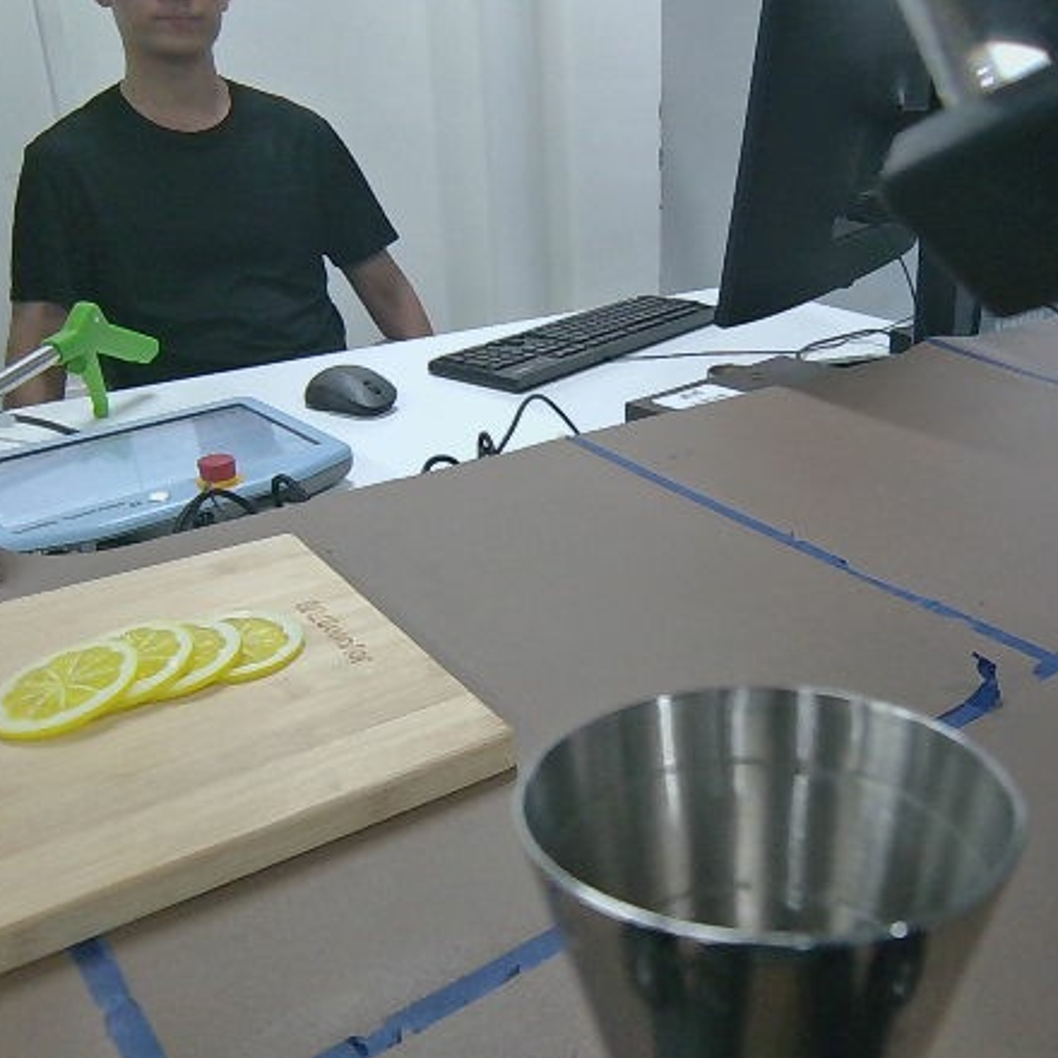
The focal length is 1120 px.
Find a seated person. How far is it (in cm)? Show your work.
Pixel: (188, 195)
Edge pixels: (18, 183), (369, 183)
Span in pixels = 369 - 18 = 351 px
Physical span ≈ 49.4 cm
Distance = focal length × physical span / span in pixels = 1120 × 49.4 / 351 = 157.6 cm
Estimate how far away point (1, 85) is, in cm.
209.8
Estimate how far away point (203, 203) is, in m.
1.621
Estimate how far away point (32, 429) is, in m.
1.087
